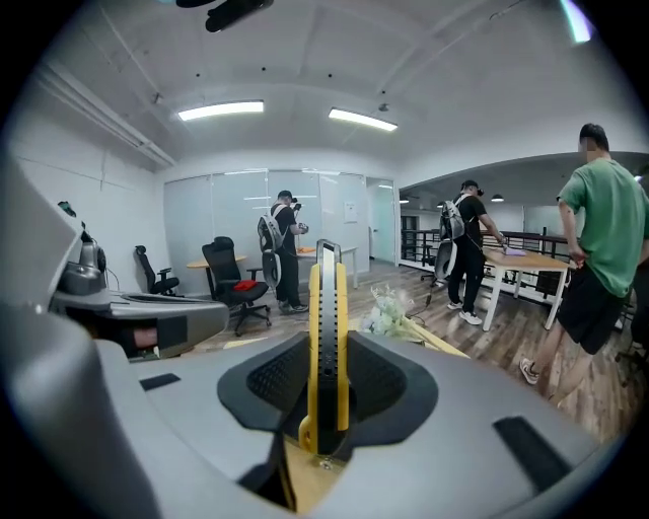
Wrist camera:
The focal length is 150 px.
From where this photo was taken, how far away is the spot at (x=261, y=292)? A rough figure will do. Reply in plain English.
Maybe 168 cm.
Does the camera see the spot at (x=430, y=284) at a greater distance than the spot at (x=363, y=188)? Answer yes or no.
No.
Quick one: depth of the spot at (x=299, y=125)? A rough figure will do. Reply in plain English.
272 cm.
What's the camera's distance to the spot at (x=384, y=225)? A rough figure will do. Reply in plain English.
437 cm, roughly.
